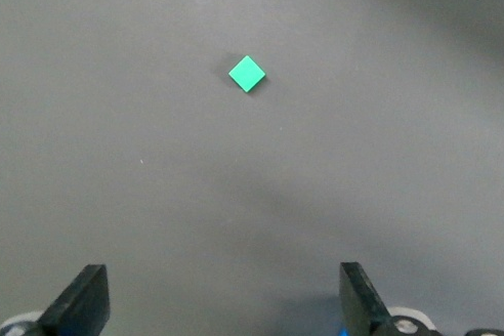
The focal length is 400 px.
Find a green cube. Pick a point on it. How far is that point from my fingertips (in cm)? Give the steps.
Where the fingertips would meet: pixel (225, 289), depth ≈ 16.4 cm
Green cube: pixel (248, 74), depth ≈ 53.3 cm
Ahead = object depth − fingertip depth = 53.3 − 16.4 = 36.9 cm
Right of the fingertips ≈ 0.8 cm
Down from the fingertips ≈ -15.0 cm
Distance = √(ahead² + right² + down²) = √(36.9² + 0.8² + (-15.0)²) = 39.8 cm
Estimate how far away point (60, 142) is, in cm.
59.2
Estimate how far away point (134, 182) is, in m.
0.60
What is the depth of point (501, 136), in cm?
57.2
